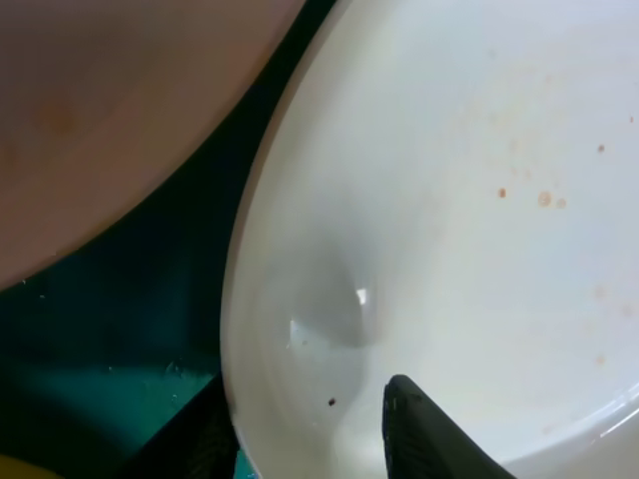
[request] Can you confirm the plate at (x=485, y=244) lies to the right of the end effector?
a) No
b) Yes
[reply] b
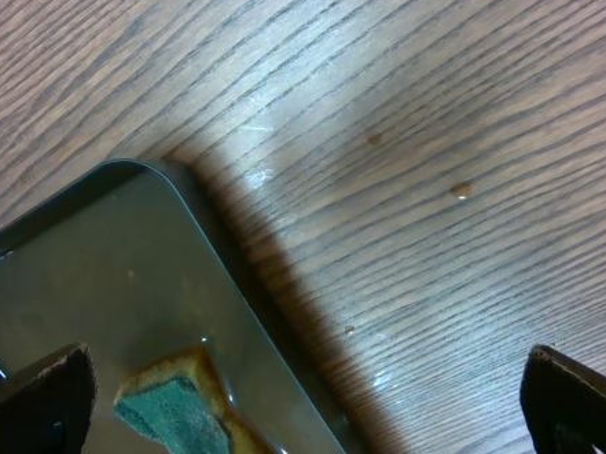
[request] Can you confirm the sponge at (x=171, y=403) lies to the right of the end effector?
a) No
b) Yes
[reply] a
